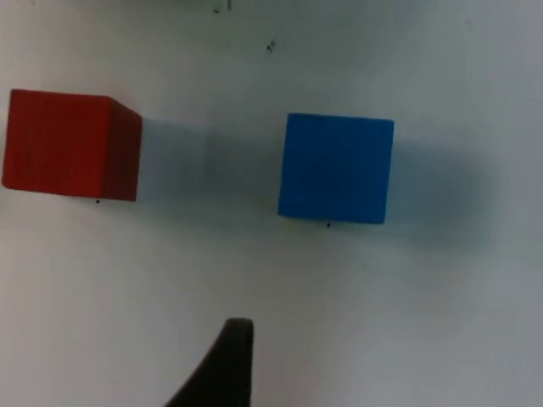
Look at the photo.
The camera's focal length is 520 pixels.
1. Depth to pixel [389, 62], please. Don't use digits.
twenty-nine centimetres
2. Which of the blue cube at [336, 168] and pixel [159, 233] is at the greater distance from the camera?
pixel [159, 233]
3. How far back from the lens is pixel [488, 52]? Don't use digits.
twenty-nine centimetres
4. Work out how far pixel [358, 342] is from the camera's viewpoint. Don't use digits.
twenty-nine centimetres
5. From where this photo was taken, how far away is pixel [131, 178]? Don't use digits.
twenty-nine centimetres
